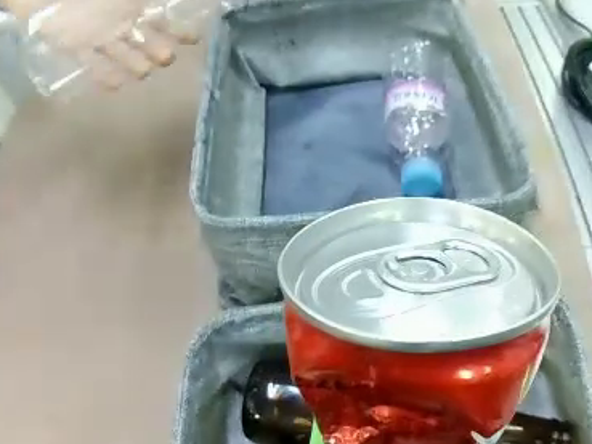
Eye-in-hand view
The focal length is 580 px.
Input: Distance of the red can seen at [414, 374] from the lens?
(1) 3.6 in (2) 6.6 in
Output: 1
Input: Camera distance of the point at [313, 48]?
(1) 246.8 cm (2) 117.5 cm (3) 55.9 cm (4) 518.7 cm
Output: 3
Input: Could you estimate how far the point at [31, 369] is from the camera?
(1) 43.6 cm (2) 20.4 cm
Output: 1
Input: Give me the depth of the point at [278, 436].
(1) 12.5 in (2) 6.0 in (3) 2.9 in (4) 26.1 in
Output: 1
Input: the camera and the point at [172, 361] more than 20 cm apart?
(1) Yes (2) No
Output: 1
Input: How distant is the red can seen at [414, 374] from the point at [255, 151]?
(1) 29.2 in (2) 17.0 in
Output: 2
